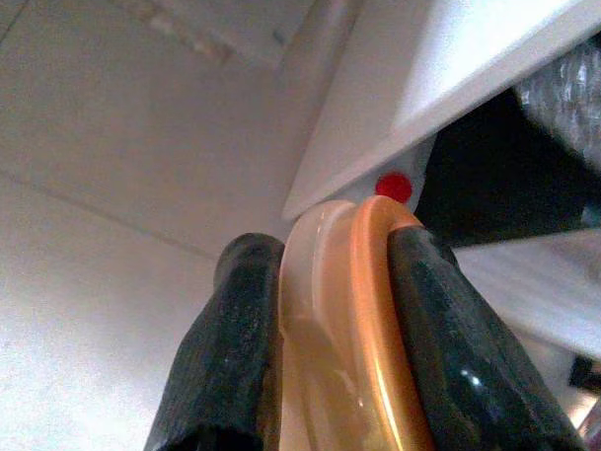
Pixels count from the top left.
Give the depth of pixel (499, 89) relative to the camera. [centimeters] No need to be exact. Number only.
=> 22
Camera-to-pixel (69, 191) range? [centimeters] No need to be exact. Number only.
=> 58
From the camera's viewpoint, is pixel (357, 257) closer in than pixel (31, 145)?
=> yes
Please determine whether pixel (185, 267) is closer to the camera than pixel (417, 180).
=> no
